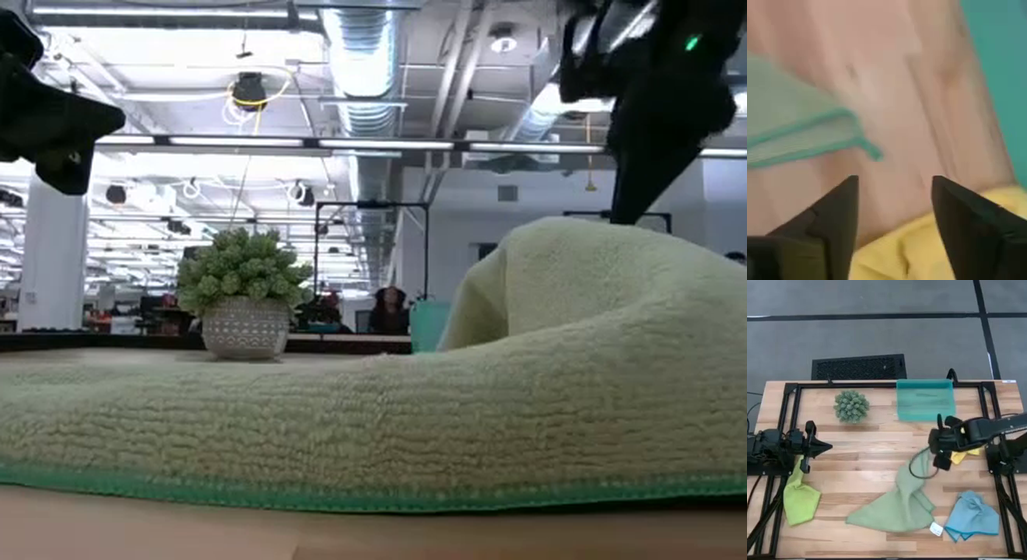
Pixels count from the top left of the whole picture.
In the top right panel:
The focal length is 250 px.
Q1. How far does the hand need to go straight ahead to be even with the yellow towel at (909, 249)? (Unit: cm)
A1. 7.8

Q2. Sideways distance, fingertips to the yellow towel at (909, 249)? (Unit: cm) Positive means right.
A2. +2.3

